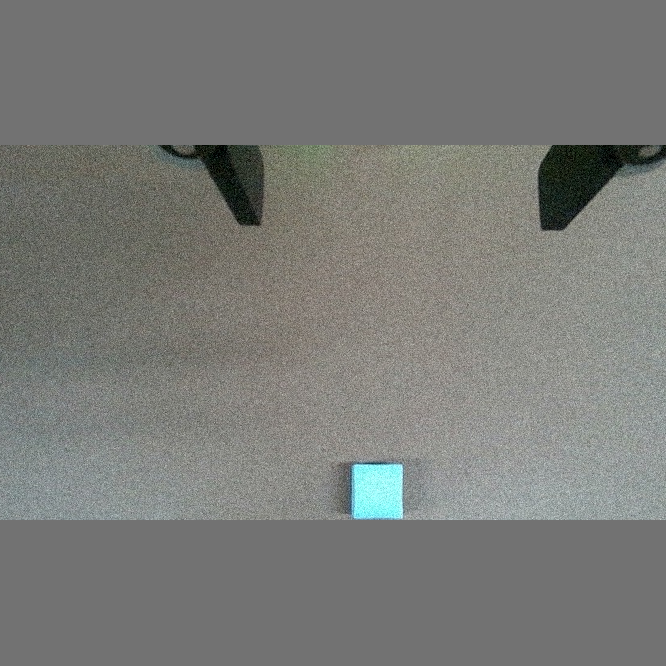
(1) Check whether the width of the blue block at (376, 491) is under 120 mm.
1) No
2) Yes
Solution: 2
